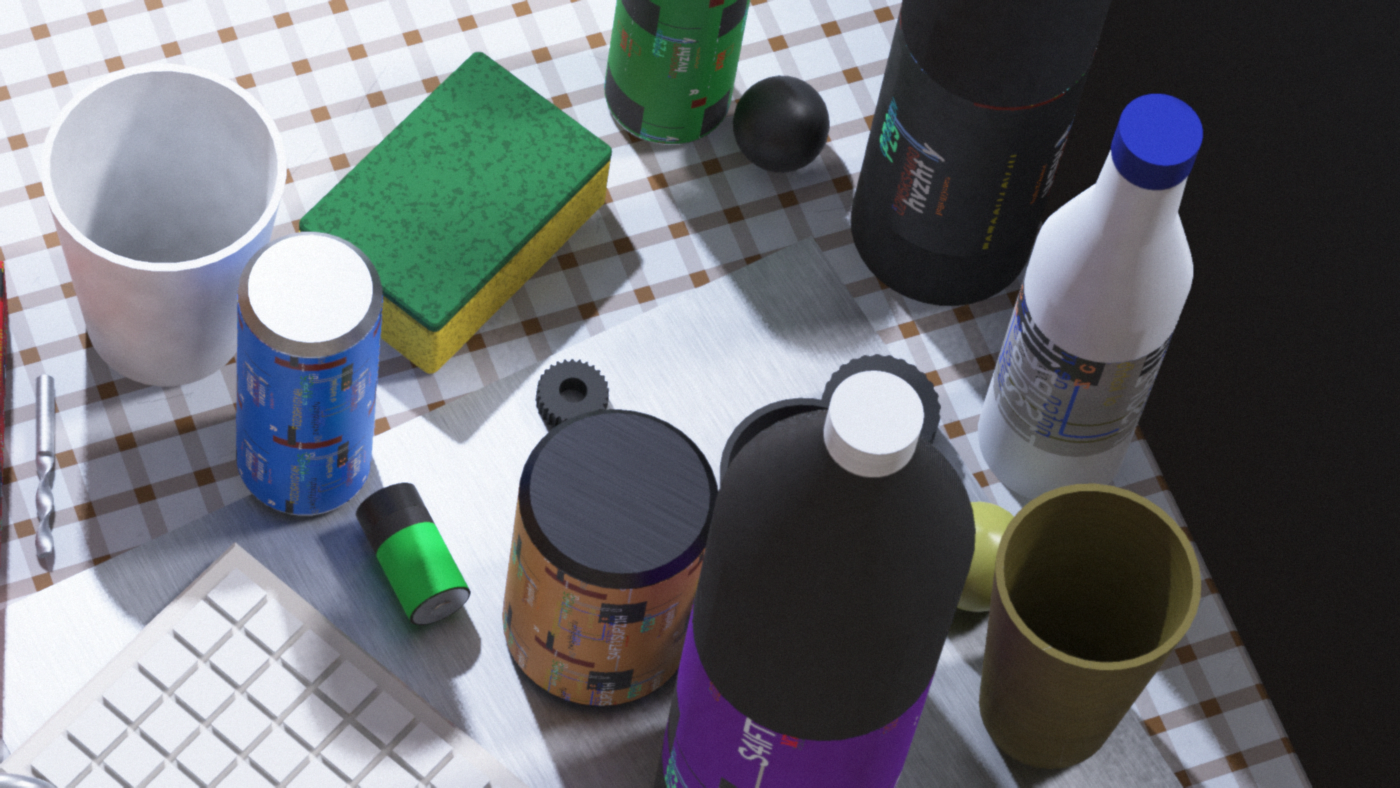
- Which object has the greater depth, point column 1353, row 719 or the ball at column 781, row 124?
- Point column 1353, row 719.
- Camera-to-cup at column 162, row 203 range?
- 1.7 meters.
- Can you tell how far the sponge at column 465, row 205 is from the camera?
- 1.7 meters.
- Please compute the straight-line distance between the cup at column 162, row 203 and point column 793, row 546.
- 0.4 meters.
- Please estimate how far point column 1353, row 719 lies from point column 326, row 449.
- 0.8 meters.
